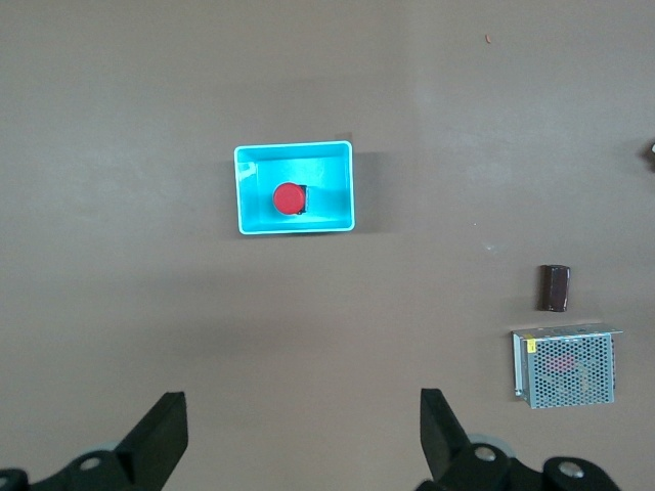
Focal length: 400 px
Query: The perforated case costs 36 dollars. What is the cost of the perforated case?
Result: The perforated case costs 36 dollars.
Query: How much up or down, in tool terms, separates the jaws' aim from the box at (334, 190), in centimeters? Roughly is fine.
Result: Up: 11 centimeters
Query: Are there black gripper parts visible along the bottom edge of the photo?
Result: Yes, two black gripper parts show along the bottom edge.
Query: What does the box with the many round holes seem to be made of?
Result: Silvery metal
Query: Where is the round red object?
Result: The round red object is in the bright blue tray.
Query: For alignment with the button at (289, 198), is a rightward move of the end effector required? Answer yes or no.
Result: No
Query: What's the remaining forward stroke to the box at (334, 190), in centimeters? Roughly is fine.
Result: Approx. 40 centimeters
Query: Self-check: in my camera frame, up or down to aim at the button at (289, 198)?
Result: Up
